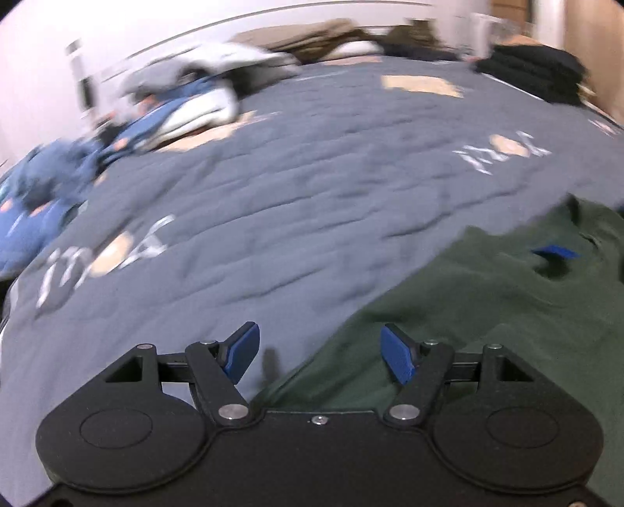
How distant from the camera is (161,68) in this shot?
1.850 feet

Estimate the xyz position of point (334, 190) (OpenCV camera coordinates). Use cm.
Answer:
(1.5, -7.1, 30.3)

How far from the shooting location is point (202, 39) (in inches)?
41.17

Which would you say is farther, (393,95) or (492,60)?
(492,60)

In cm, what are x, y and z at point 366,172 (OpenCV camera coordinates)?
(5.4, -9.9, 32.5)

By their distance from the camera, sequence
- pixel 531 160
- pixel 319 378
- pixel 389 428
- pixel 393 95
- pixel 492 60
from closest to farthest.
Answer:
pixel 389 428 → pixel 319 378 → pixel 531 160 → pixel 393 95 → pixel 492 60

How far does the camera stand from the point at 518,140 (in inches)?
14.41

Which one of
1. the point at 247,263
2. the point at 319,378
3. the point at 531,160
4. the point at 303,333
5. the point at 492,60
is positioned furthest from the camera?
the point at 492,60

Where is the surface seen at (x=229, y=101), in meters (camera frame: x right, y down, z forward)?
(-0.218, -0.377, 0.608)

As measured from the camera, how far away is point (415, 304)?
16.7 centimetres

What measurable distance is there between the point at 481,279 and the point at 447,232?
2.97 inches

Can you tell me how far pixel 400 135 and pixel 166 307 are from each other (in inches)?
14.83

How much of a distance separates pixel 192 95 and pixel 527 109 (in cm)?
82.4

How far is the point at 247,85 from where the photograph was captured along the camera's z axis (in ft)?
2.47

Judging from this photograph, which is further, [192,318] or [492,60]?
[492,60]

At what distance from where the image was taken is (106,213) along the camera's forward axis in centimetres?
33.5

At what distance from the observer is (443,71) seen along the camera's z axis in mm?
762

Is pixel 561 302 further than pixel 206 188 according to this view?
No

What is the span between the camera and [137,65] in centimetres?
103.3

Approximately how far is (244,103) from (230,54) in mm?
159

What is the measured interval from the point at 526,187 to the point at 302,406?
33.5cm

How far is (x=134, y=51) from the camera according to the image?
976 mm

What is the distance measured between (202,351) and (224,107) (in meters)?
0.65
